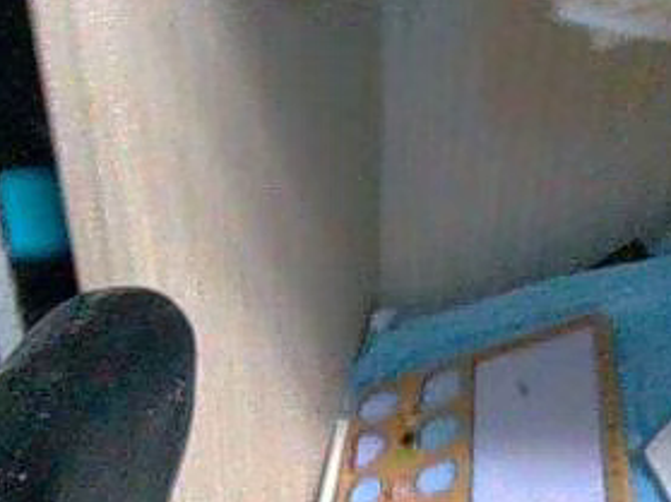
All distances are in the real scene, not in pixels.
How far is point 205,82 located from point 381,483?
321 millimetres

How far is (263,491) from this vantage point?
0.571 metres

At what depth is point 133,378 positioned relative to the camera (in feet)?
0.278

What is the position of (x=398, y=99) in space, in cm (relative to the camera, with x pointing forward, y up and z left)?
(70.0, 10.6, -4.5)

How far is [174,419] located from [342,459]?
596 millimetres

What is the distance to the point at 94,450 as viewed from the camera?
0.075m

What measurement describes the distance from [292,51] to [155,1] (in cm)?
13.7

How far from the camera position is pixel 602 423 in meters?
0.586

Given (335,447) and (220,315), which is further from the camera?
(335,447)

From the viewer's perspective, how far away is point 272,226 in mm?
527

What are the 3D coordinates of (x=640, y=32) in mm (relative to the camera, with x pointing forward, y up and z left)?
(436, 99, -138)

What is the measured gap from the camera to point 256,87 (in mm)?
482

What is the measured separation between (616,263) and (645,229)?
3.5 cm

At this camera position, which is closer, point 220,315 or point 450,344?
point 220,315

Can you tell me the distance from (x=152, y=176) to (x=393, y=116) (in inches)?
13.02

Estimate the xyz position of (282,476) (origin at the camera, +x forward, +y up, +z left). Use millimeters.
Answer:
(601, -139, 32)

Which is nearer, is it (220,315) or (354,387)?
(220,315)

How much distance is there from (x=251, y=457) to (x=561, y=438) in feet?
0.631

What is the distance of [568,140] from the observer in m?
0.669

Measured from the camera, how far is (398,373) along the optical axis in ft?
2.317

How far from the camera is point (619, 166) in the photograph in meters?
0.664
